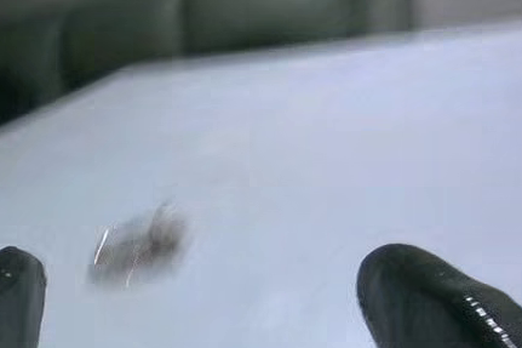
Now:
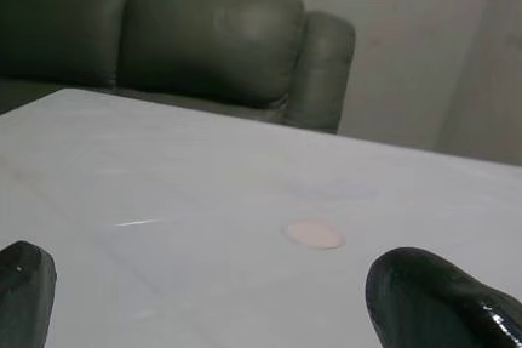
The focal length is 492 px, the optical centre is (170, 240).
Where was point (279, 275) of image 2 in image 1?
[244, 134]
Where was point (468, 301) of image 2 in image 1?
on the gripper
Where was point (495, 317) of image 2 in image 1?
on the gripper
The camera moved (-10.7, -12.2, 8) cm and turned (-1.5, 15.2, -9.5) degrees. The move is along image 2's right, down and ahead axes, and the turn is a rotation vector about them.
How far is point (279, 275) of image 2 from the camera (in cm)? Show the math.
In image 1: (244, 134)
Lens distortion: small
With the camera's turn undone = (244, 134) rotated by (1.5, -15.2, 9.5) degrees = (131, 124)
Shift in y = 124 − 275 = -151 px
Pixels from centre = 124 − 240 = -116 px
Depth = (focal length × move down − pixels from centre × move ahead) / shift = (492 × (-12.2) − (-116) × 8) / (-151) = (-6002.4 − (-928)) / (-151) = -5074.4 / (-151) = 33.6 cm
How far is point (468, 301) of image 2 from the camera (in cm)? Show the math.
In image 1: it moves with the camera, so can't triangulate
Estimated depth ≈ 7.3 cm
